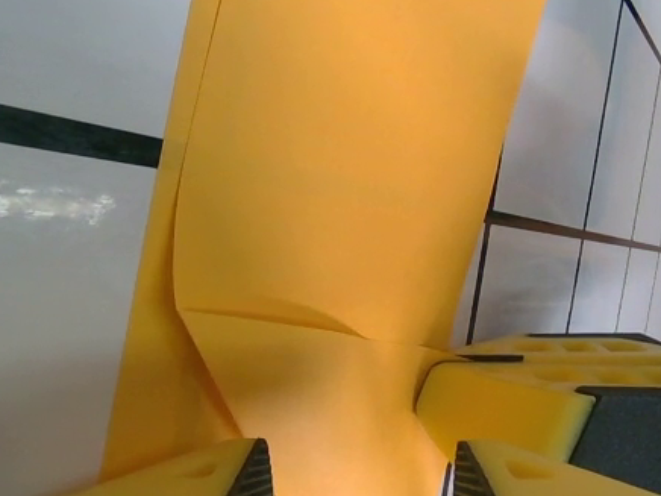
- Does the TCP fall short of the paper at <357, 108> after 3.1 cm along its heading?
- yes
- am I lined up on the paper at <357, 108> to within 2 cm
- no
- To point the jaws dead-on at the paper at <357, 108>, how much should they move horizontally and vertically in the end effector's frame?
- left: 0.1 cm, up: 4.6 cm
